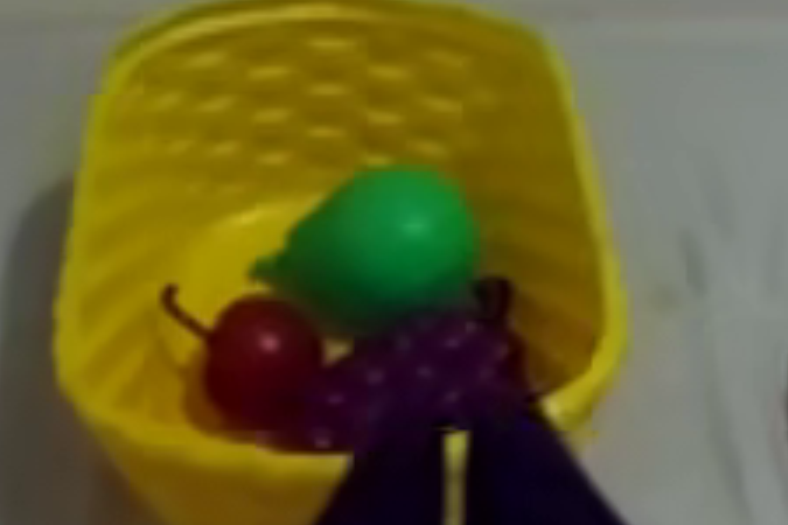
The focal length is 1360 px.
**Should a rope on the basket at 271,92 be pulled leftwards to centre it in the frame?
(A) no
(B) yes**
A

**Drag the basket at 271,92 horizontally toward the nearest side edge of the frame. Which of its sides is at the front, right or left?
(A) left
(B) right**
A

